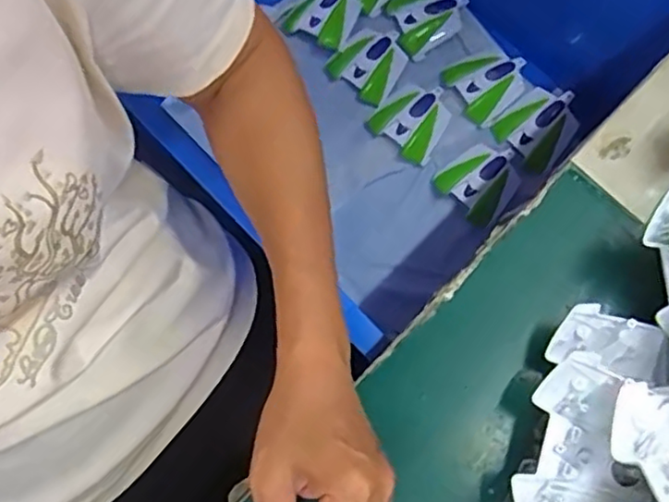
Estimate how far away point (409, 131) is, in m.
0.832
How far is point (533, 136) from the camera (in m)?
0.831
